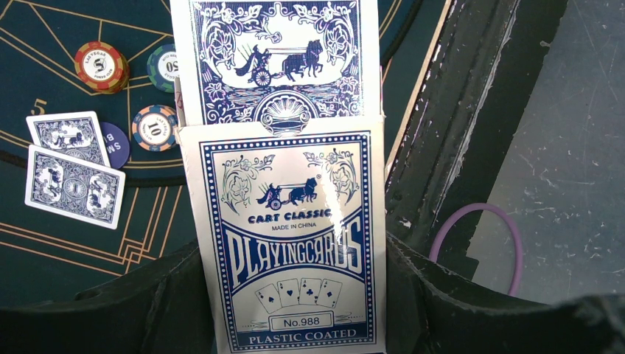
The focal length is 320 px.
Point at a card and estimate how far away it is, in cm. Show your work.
Position in the image: (74, 188)
Edges: (27, 174), (121, 200)
Apparent size = √((121 - 27)² + (200 - 174)²) = 98 px
Real size ≈ 8.9 cm
Depth = focal length · real size / apparent size = 320 · 8.9 / 98 = 29.1 cm
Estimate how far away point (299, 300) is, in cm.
11.0
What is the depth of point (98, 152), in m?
0.298
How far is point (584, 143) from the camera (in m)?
0.340
